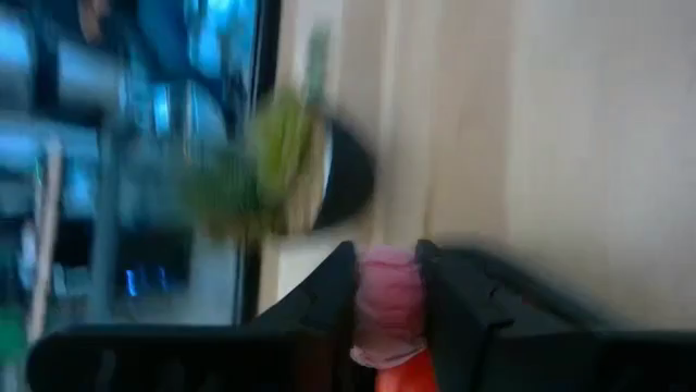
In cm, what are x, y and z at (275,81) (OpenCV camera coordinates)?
(-7.9, -12.4, 36.7)

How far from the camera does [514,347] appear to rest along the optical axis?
52 millimetres

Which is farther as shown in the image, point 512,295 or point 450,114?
point 450,114

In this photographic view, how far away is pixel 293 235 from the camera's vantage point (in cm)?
22.8

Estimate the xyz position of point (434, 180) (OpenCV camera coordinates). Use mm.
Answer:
(53, -12, 223)

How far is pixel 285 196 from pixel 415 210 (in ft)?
0.278

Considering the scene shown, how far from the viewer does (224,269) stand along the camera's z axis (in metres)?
0.388

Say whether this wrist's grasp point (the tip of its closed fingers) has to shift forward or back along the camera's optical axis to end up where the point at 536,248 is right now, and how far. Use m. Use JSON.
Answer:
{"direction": "forward", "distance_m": 0.068}

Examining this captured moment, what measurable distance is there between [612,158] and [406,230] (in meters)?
0.119

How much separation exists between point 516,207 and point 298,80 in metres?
0.237

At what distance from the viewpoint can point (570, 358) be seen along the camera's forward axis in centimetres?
4.0

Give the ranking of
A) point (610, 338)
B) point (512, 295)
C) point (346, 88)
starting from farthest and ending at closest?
point (346, 88) > point (512, 295) > point (610, 338)

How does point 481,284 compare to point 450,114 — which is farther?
point 450,114

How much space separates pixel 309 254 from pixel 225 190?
10.5 centimetres

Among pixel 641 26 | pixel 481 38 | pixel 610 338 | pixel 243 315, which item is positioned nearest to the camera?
pixel 610 338

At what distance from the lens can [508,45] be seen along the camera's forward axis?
0.647 feet

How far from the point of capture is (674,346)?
3.5 cm

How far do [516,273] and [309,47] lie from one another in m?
0.270

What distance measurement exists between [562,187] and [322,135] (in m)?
0.130

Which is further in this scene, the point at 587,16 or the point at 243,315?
the point at 243,315

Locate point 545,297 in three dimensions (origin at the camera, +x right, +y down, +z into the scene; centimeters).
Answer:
(7.6, 3.8, 13.7)

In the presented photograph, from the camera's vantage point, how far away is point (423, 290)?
92 mm

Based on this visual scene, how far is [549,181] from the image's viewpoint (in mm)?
176

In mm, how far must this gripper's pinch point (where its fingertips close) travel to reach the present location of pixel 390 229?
135

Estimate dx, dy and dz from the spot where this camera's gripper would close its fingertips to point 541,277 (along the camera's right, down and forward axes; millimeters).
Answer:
(85, 19, 65)

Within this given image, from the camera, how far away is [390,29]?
0.261 meters

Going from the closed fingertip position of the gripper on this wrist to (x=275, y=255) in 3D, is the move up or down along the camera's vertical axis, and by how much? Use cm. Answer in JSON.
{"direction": "down", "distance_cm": 3.4}
